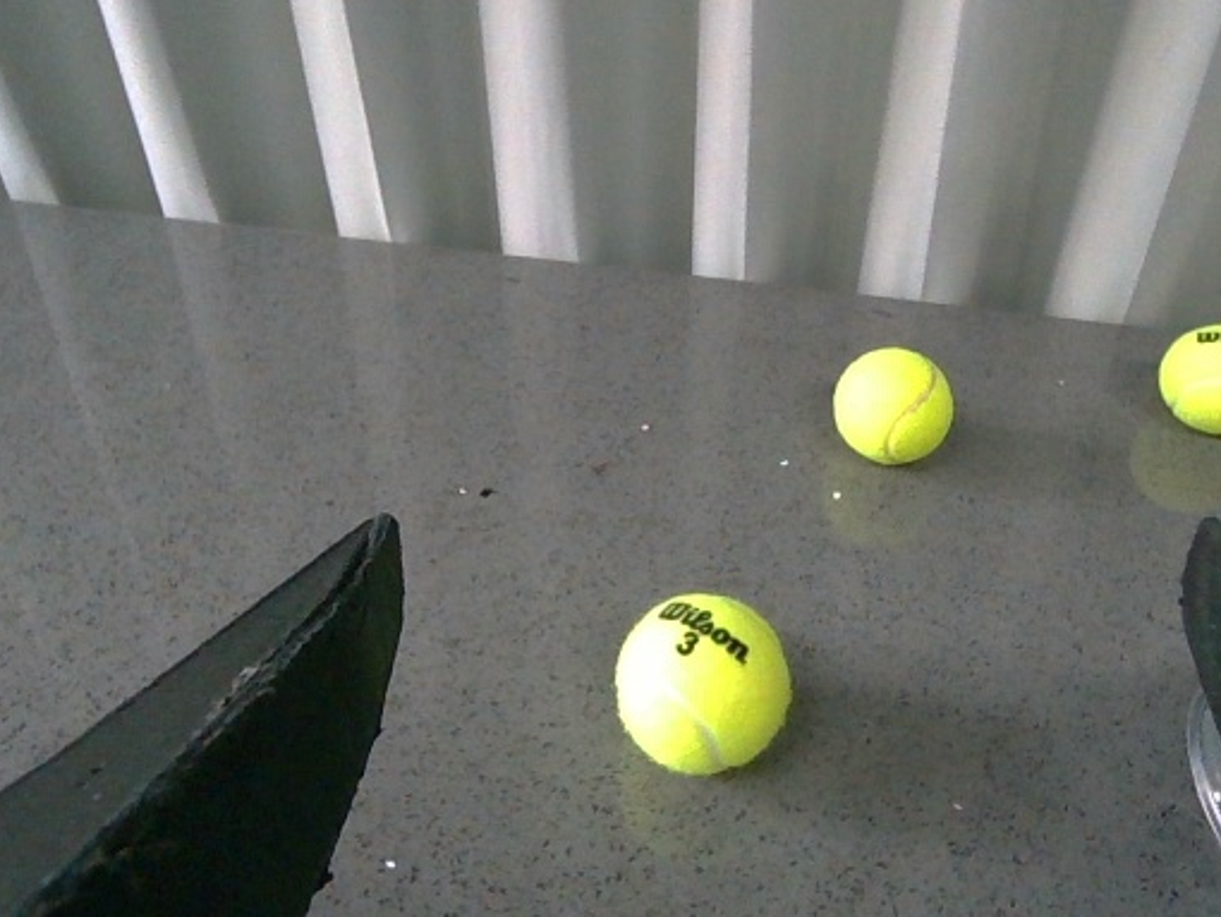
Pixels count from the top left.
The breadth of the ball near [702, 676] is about 67 millimeters.
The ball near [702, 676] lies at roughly 354 millimeters from the camera.
